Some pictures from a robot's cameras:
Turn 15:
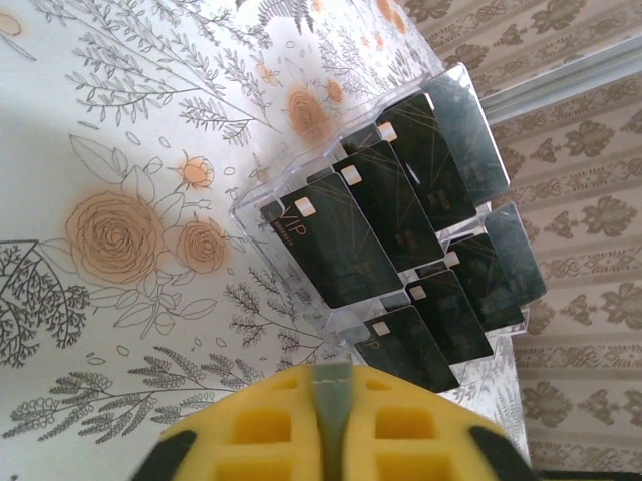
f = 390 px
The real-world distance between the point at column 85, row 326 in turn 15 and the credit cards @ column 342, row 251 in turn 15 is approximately 5.3 inches.
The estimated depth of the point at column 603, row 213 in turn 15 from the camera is 24.0 inches.
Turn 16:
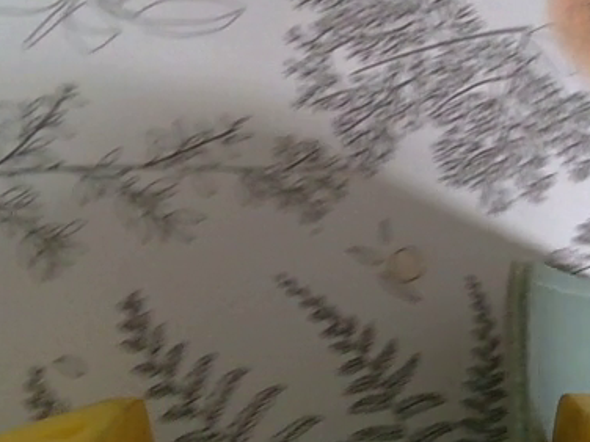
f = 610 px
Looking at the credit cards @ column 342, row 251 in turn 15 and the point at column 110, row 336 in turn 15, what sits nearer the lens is the point at column 110, row 336 in turn 15.
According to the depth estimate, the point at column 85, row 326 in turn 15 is 5.8 inches from the camera.
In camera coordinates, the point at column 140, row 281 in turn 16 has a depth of 4.6 inches.
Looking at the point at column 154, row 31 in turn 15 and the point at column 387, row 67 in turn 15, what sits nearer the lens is the point at column 154, row 31 in turn 15.
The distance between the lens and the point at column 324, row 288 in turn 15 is 9.9 inches.
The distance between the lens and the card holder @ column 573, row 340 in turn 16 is 5.1 inches.
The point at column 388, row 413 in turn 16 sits 5.0 inches from the camera.
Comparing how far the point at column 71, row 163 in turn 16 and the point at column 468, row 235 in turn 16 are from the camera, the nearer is the point at column 71, row 163 in turn 16.
